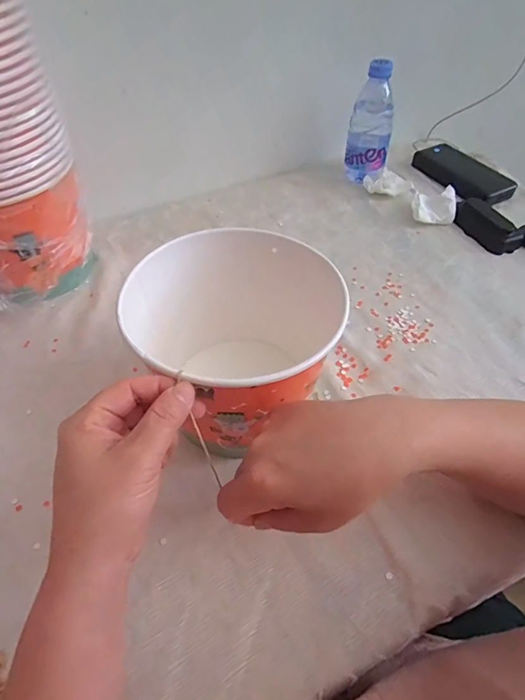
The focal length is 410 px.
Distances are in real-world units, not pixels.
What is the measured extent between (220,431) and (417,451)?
150mm

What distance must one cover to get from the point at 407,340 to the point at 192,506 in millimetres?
276

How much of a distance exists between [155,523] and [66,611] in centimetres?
13.2

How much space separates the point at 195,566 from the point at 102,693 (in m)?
0.110

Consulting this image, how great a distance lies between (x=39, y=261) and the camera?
0.446m

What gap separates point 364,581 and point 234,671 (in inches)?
4.21

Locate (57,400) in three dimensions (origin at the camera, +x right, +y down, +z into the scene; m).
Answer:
(-0.196, 0.049, 0.394)

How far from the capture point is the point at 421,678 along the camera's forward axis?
0.894 ft

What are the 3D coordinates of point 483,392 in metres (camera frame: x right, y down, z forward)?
(0.213, 0.041, 0.397)

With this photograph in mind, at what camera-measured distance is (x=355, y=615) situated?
0.946 ft

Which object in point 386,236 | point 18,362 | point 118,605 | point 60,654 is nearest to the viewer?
point 60,654

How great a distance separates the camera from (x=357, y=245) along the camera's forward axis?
0.557 meters

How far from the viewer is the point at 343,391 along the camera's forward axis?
0.405 metres

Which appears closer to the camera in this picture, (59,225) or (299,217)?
(59,225)

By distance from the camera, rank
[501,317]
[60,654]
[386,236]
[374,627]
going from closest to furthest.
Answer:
[60,654] < [374,627] < [501,317] < [386,236]

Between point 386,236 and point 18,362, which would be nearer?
point 18,362

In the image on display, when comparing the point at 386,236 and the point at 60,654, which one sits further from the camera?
the point at 386,236

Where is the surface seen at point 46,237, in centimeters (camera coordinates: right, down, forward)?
(-22.8, -11.8, 43.4)

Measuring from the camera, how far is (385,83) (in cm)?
58.6

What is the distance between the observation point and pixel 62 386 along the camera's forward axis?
40.4 cm

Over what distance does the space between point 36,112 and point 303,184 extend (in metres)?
0.404

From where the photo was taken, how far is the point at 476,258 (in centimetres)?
54.4

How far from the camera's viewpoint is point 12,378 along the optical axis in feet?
1.351
